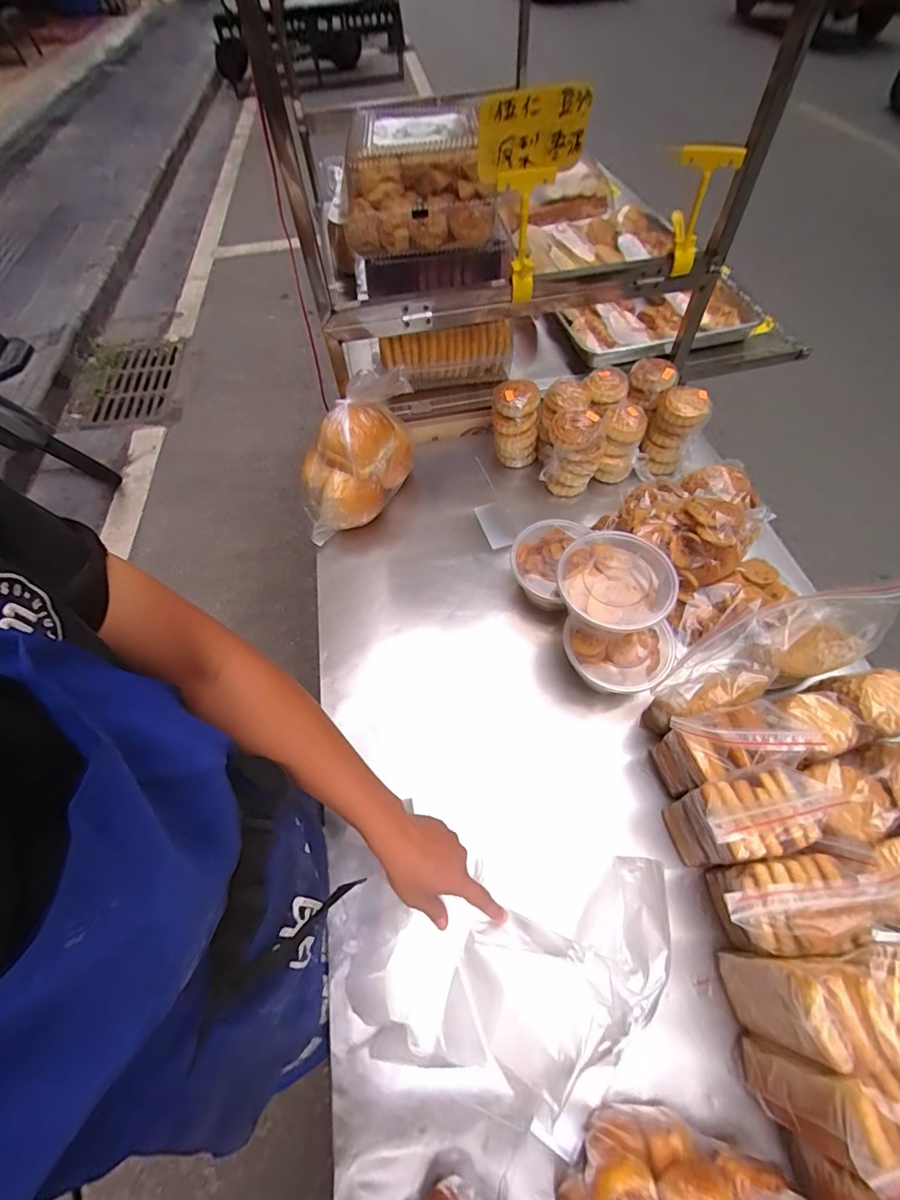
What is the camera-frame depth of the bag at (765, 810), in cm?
52.7
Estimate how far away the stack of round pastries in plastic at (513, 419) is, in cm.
88.1
